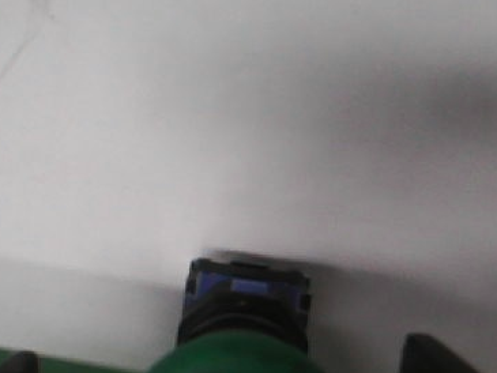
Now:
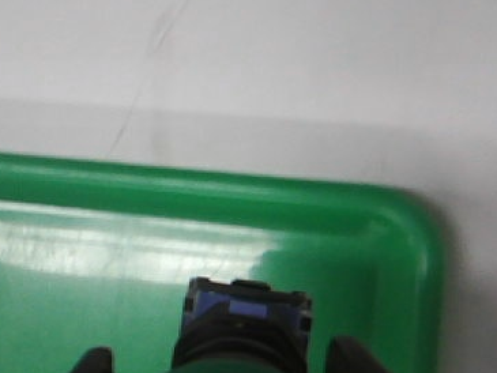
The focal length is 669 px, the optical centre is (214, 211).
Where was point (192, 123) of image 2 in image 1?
out of view
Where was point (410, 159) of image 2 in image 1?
hidden
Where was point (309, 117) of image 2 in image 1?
[178, 285]
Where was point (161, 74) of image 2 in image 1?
out of view
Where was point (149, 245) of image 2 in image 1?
out of view
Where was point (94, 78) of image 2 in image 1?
out of view
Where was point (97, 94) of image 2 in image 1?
out of view
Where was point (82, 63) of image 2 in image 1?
out of view
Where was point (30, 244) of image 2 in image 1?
out of view
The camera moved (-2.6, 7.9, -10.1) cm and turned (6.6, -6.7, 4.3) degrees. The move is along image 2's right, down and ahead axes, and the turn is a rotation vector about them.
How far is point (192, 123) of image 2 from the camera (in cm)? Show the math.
Match in image 1: out of view, so can't triangulate
Depth by eye ≈ 28.5 cm
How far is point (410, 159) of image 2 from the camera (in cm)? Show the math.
Match in image 1: hidden, so can't triangulate
Depth by eye ≈ 27.1 cm
